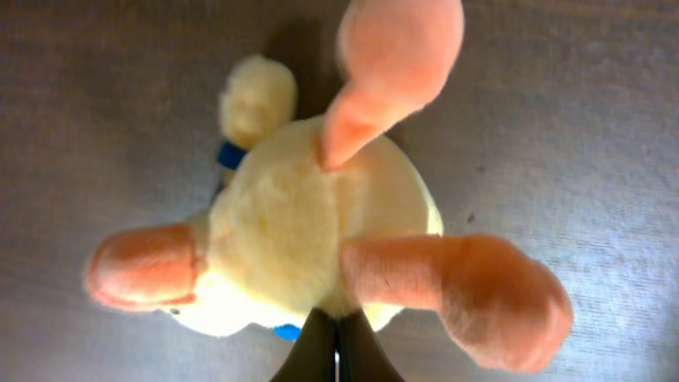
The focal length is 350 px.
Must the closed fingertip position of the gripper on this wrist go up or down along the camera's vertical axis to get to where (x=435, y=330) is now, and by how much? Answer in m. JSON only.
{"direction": "down", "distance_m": 0.034}

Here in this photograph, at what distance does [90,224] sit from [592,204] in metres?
0.228

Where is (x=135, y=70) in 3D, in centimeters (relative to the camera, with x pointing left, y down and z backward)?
(8.2, -4.8, -13.6)

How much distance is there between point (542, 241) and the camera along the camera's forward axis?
0.462 ft

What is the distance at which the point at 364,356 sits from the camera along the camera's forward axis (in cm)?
6.3

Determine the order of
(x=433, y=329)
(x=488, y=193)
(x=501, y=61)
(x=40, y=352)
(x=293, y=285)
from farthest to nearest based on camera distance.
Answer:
(x=40, y=352) → (x=433, y=329) → (x=488, y=193) → (x=501, y=61) → (x=293, y=285)

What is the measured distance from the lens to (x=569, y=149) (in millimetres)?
124

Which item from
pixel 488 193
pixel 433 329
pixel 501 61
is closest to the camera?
pixel 501 61

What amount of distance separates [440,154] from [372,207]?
48mm

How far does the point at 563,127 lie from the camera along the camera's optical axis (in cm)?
12.1

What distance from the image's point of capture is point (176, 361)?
20.9 centimetres

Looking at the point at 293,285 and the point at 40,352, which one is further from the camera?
the point at 40,352

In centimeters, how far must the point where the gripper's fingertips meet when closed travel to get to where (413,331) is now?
9.2

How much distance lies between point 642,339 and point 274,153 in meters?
0.181

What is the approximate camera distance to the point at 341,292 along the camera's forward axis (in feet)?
0.297

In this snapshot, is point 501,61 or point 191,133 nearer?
point 501,61

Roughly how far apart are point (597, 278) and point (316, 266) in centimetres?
12.8

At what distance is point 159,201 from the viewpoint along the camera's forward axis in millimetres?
161

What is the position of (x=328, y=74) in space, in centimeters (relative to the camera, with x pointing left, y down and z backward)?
(0.4, -4.3, -12.6)

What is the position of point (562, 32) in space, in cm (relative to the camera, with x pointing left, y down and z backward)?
(-7.1, -5.1, -10.9)

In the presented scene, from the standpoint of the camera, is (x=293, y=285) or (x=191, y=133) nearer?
(x=293, y=285)

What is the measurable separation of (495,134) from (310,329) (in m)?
0.097

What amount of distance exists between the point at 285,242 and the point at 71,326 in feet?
0.661

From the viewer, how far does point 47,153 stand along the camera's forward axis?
15.9cm

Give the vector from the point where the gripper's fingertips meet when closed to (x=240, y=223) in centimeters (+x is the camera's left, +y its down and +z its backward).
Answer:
(2.8, -2.5, -0.4)

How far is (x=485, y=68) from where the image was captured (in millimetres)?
117

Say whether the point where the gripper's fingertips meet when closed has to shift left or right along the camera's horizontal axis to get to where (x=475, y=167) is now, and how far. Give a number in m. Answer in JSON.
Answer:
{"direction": "right", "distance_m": 0.053}
